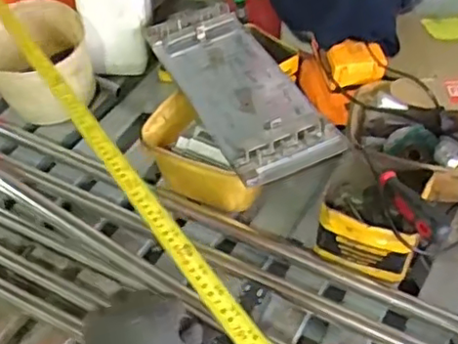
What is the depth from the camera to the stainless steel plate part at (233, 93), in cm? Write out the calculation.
Opposite edges: (185, 10), (301, 170)
True size across the view ≈ 27.0 cm
Size in pixels = √((301 - 185)² + (170 - 10)²) = 198 px
Focal length ≈ 630 px
Depth = focal length · true size / size in pixels = 630 · 27.0 / 198 = 85.9 cm
